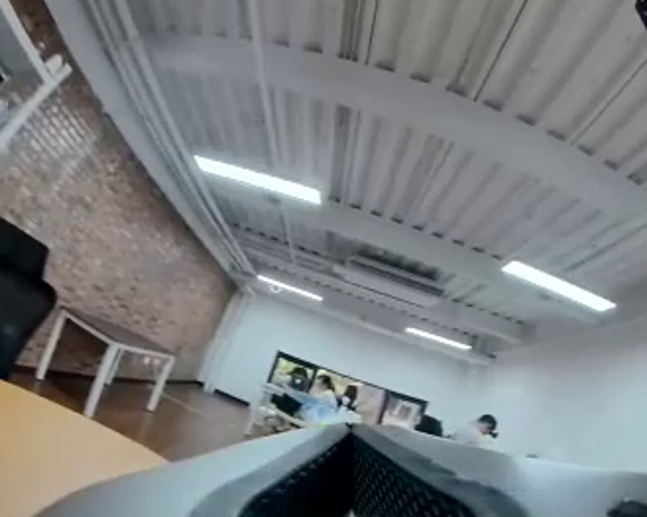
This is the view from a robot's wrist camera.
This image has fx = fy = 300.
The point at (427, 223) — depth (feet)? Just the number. 9
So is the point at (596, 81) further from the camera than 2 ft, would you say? yes
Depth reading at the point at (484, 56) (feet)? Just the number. 4
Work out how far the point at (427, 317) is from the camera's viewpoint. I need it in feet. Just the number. 15
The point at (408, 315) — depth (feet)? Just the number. 16
